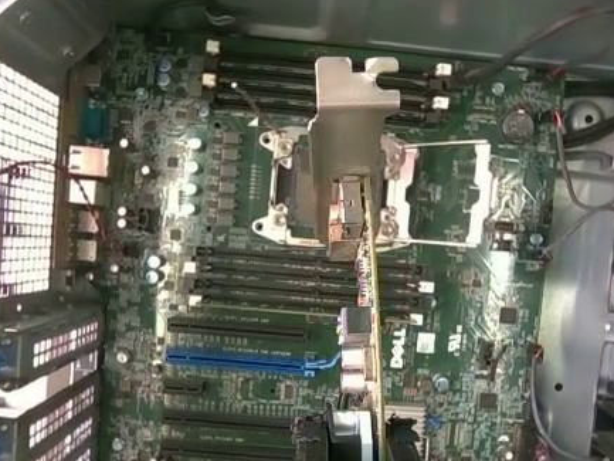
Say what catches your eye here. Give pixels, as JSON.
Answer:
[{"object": "gpu", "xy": [355, 212]}]

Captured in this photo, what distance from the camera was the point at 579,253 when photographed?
37.7 centimetres

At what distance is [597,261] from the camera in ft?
1.242

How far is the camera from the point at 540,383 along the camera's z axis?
1.229ft

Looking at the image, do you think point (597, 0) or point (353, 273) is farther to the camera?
point (353, 273)

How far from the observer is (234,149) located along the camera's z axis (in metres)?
0.364

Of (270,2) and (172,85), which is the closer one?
(270,2)

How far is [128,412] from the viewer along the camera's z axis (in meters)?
0.363

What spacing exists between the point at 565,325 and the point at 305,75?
0.244 metres

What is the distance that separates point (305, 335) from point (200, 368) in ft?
0.237

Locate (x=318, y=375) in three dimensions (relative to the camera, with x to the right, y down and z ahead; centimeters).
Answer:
(0.8, 9.5, 36.2)

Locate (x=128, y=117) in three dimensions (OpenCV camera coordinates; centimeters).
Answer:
(-11.4, -7.2, 36.7)

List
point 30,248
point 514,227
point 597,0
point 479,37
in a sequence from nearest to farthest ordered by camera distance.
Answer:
point 597,0 → point 30,248 → point 479,37 → point 514,227

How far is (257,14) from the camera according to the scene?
1.122 ft

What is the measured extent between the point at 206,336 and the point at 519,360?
0.682ft

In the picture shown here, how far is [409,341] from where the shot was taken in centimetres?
36.3

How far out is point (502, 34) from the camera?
0.326 m

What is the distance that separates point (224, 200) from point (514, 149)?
0.191 metres
